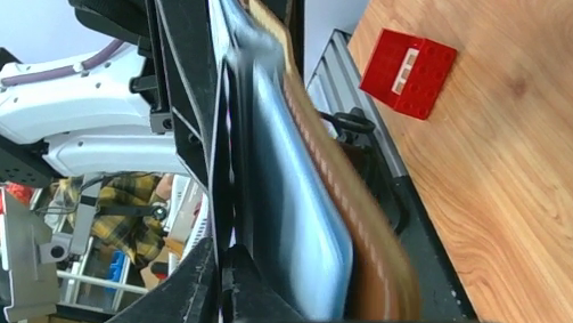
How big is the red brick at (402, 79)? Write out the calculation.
True span ≈ 6.5 cm
Opposite edges: (390, 108), (421, 37)
Apparent span = √((421 − 390)² + (108 − 37)²) = 77 px
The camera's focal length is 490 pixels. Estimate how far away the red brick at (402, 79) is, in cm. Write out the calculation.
Depth = focal length × true span ÷ apparent span = 490 × 6.5 ÷ 77 = 41.4 cm
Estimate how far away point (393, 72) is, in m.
0.444
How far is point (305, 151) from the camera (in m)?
0.105
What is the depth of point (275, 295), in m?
0.099
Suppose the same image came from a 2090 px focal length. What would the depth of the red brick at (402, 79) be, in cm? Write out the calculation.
Depth = focal length × true span ÷ apparent span = 2090 × 6.5 ÷ 77 = 176.4 cm
